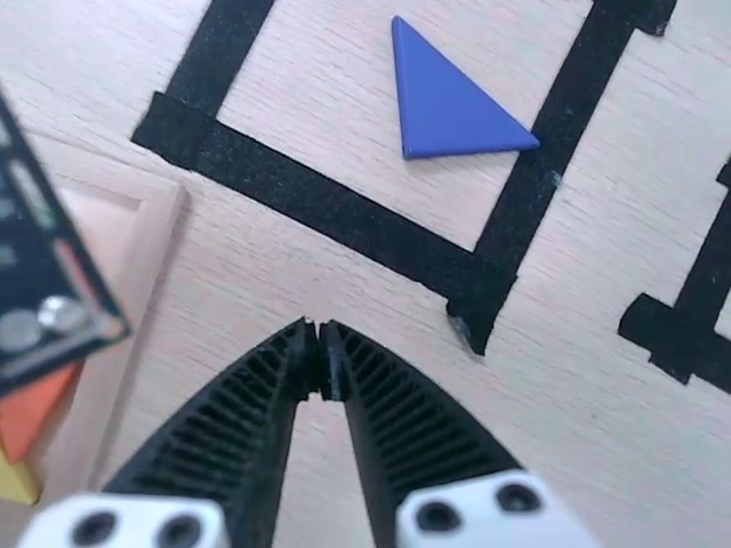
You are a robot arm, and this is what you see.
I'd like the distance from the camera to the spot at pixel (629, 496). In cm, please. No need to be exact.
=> 19 centimeters
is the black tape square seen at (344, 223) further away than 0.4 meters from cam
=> no
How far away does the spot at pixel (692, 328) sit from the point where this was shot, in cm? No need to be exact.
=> 19 centimeters
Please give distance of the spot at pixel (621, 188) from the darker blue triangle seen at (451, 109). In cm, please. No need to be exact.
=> 7 centimeters
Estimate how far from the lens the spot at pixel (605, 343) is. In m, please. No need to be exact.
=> 0.19 meters
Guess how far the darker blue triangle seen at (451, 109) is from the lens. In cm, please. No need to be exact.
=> 18 centimeters
